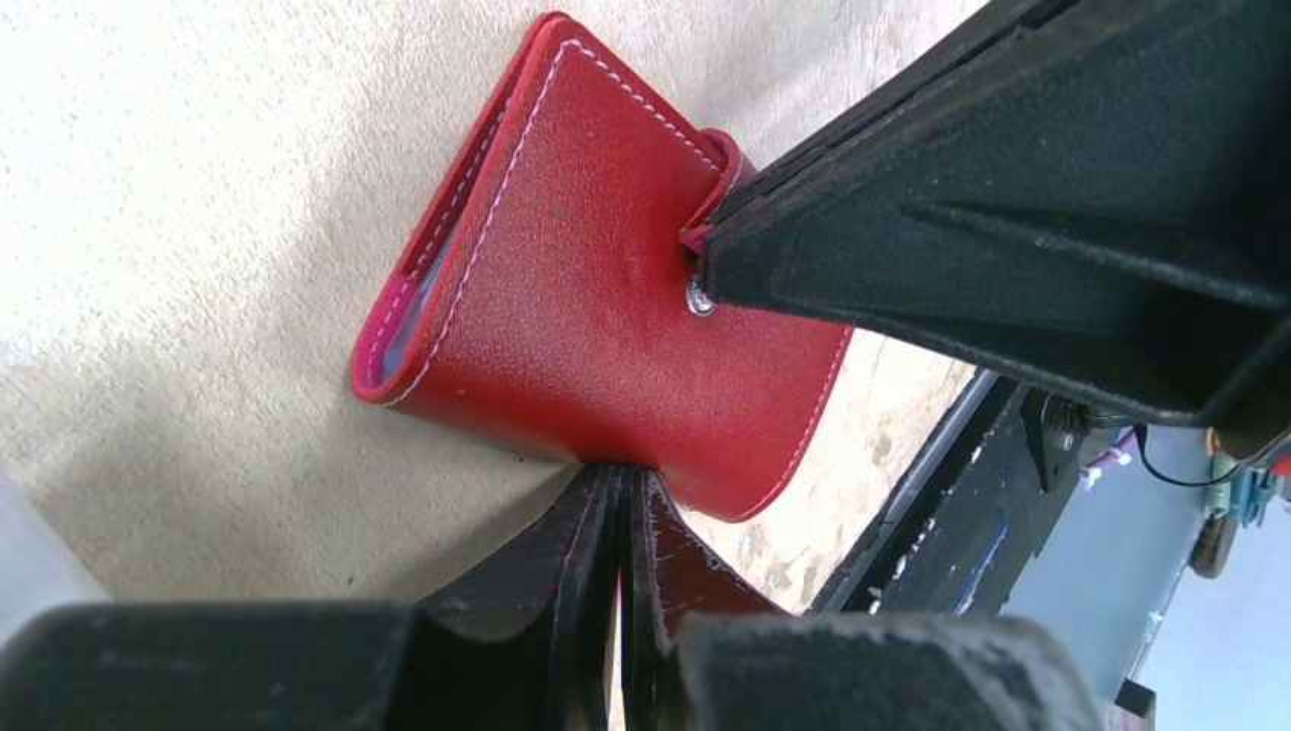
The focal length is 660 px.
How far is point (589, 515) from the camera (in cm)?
10.9
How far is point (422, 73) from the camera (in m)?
0.114
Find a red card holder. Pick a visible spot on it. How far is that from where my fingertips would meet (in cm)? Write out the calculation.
Where the fingertips would meet: pixel (621, 477), depth ≈ 14.8 cm
Red card holder: pixel (539, 343), depth ≈ 11.2 cm
Ahead = object depth - fingertip depth = 11.2 - 14.8 = -3.6 cm
Right of the fingertips ≈ -1.2 cm
Down from the fingertips ≈ -2.9 cm
Distance = √(ahead² + right² + down²) = √((-3.6)² + (-1.2)² + (-2.9)²) = 4.8 cm
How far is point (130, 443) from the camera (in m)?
0.097
